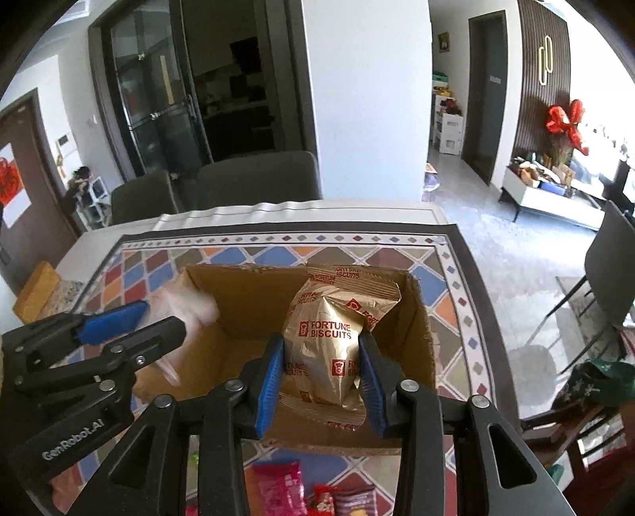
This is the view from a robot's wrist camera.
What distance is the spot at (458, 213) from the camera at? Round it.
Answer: Around 1.81 m.
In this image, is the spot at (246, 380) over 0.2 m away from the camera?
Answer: no
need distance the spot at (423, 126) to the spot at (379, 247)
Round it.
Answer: They're about 1.01 m apart.
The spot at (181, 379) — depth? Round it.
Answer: Maybe 0.21 m.
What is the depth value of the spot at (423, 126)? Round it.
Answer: It's roughly 1.02 m from the lens.
